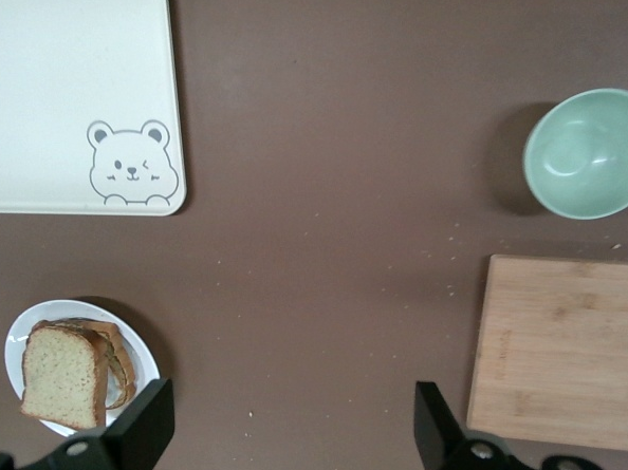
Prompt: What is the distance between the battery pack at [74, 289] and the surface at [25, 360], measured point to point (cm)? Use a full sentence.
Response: I can't find the battery pack in this picture.

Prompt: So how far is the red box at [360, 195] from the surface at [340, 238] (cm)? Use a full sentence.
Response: I don't see a red box.

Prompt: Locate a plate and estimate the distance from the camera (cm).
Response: [143, 359], 54.2 cm

